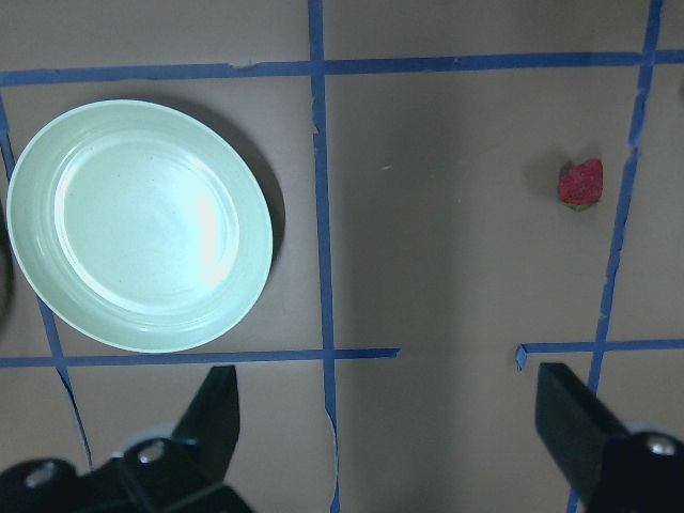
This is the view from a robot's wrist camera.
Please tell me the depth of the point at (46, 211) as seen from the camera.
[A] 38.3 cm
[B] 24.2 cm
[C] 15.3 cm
[A]
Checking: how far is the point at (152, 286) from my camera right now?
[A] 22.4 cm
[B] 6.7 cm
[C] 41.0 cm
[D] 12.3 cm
[C]
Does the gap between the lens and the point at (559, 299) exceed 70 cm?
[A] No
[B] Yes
[A]
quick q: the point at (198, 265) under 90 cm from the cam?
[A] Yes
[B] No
[A]
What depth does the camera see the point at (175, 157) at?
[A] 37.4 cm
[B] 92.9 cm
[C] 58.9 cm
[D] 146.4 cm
[A]
